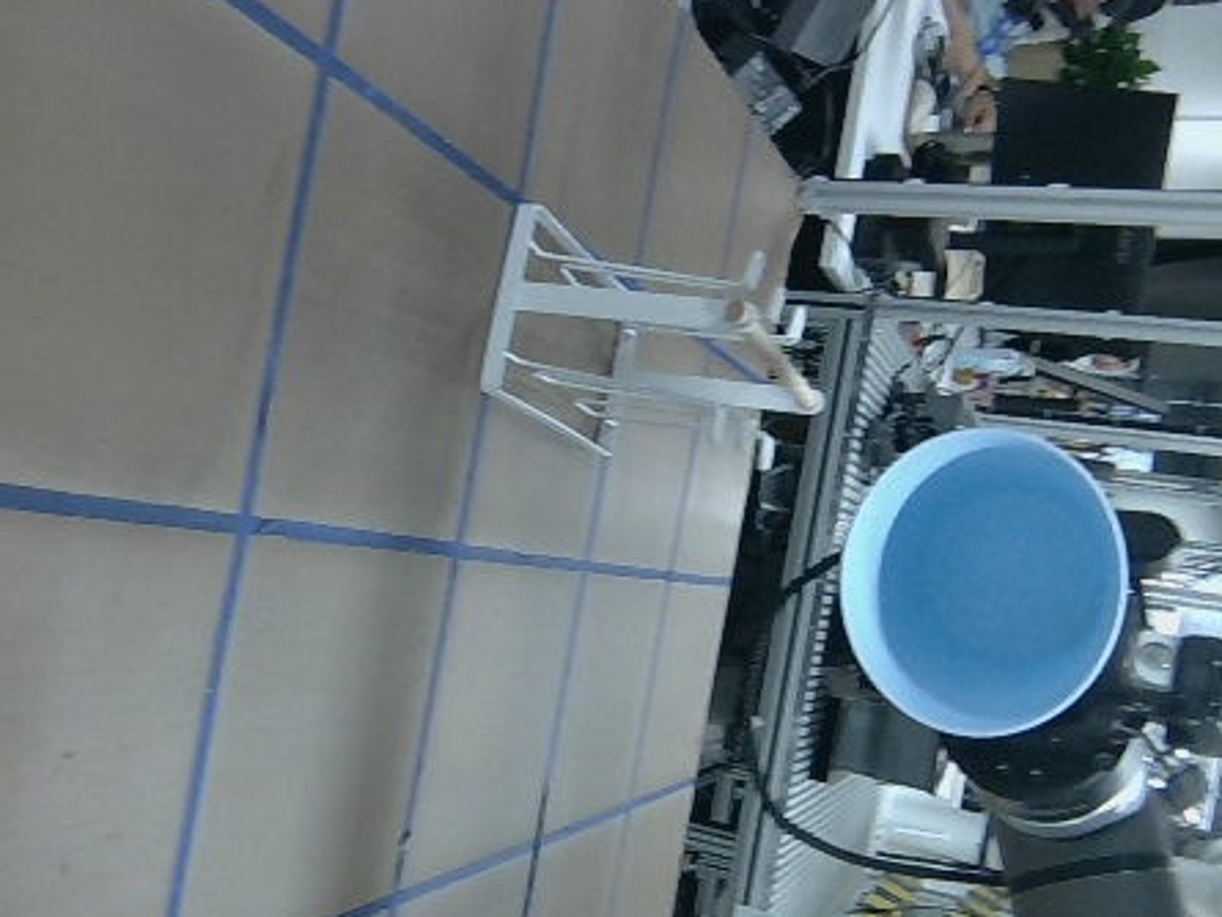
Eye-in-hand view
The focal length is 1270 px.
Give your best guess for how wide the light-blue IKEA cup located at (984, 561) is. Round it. 3 inches
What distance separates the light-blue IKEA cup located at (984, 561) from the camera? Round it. 17 inches
